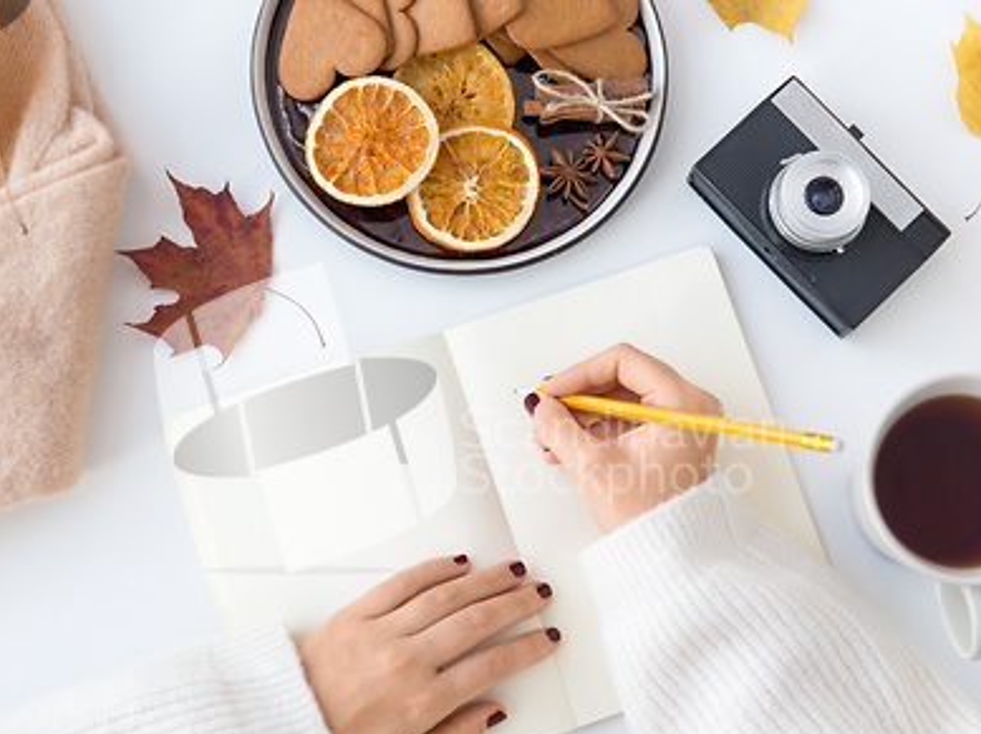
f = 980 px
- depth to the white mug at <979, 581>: 42 cm.
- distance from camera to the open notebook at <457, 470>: 48 cm.
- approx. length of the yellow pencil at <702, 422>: 13 cm.
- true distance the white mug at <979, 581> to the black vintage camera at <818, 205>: 19 cm.
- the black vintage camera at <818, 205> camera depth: 47 cm.
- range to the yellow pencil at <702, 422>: 43 cm.
